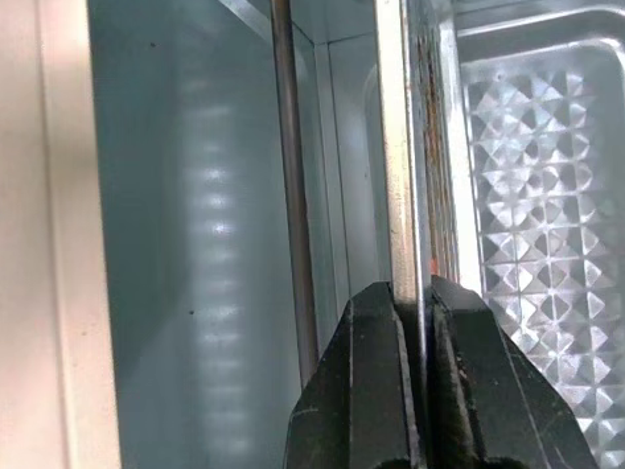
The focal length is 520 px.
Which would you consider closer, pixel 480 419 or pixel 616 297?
pixel 480 419

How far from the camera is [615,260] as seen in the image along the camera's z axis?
0.793 ft

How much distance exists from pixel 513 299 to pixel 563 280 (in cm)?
2.6

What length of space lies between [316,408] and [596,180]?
230mm

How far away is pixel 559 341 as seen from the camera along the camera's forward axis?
9.57 inches

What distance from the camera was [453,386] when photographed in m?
0.065

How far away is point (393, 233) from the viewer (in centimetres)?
7.7

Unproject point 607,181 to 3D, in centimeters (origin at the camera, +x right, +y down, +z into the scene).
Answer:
(14.3, -2.6, 24.3)

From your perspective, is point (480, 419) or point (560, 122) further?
point (560, 122)

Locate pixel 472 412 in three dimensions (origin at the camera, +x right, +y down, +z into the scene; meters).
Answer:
(0.019, 0.021, 0.060)

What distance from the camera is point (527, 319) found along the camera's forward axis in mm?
245

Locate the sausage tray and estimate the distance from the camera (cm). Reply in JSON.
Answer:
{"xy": [551, 239], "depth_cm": 24.5}

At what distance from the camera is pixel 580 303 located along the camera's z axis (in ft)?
0.793

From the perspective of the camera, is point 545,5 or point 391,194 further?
point 545,5

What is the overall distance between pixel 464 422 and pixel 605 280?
0.717ft

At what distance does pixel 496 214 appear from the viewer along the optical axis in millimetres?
250

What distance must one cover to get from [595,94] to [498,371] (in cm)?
23.0

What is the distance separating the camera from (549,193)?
247 mm
